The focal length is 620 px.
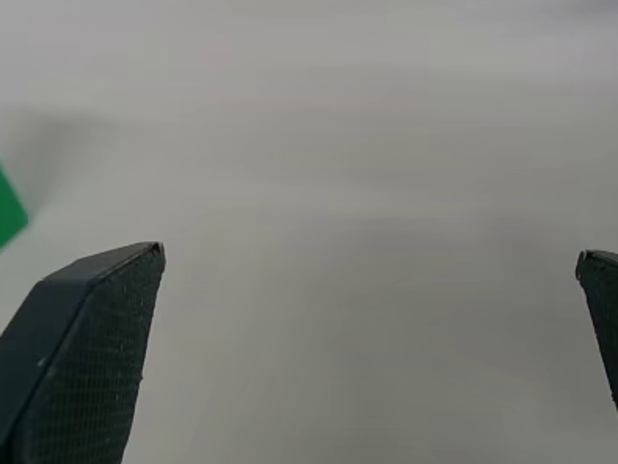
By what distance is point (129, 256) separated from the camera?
8.9 centimetres

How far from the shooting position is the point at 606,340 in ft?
0.295

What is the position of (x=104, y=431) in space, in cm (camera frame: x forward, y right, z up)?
(7.6, -2.5, -2.4)

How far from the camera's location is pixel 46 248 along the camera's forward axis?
0.178 m

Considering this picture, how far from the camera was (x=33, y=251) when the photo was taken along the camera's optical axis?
17.8 centimetres

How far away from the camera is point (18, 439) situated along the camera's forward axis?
0.189 ft

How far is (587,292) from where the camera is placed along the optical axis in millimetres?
97

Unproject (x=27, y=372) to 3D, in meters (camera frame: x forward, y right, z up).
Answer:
(0.062, -0.028, -0.014)

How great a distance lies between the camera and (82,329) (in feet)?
0.228

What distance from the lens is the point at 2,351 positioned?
0.214ft

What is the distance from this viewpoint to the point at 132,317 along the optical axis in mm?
88

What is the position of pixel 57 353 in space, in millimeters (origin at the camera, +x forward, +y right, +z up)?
(65, -26, -13)
